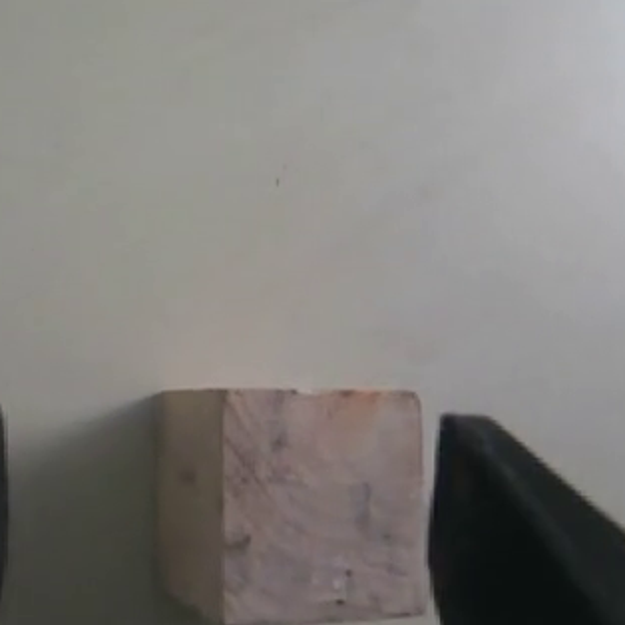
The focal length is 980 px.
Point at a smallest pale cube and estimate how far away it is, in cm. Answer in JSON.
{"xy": [293, 524], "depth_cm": 16.8}
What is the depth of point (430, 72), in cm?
24.7
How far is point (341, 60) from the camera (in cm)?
23.8
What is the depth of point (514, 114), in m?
0.25
